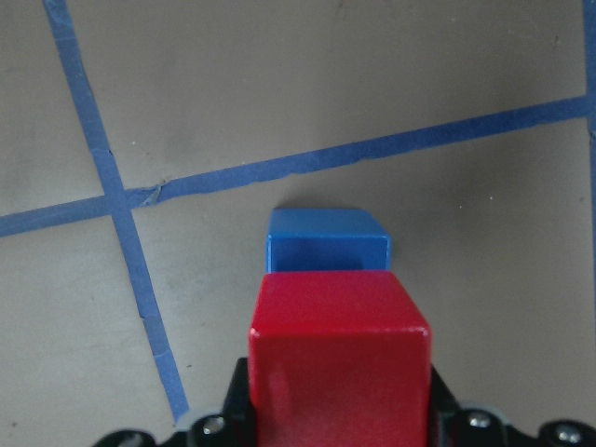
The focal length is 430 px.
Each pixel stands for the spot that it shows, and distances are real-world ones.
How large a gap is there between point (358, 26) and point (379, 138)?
0.051 metres

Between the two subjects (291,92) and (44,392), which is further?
(44,392)

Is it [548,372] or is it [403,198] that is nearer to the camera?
[403,198]

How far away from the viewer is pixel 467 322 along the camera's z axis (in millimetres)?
233

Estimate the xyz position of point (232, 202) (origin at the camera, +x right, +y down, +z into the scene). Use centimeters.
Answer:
(-3.3, -1.0, 21.4)

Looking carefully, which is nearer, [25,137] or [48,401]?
[25,137]

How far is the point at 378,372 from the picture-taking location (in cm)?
12.7

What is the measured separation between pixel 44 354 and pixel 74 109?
13.1 cm

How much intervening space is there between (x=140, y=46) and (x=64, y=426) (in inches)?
8.24

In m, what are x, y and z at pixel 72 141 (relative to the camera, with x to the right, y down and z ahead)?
(-0.108, -0.039, 0.206)

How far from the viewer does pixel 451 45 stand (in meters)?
0.199

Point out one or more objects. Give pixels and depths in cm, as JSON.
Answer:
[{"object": "red block", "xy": [340, 344], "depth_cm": 12.5}, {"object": "blue block", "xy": [327, 244], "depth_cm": 16.9}]

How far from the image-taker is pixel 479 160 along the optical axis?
212 millimetres

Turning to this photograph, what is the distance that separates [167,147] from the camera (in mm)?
207

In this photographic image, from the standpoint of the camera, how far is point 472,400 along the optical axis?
0.236m

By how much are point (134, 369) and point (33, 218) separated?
94 millimetres

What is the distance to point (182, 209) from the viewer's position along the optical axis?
0.704ft

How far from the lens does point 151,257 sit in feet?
0.722
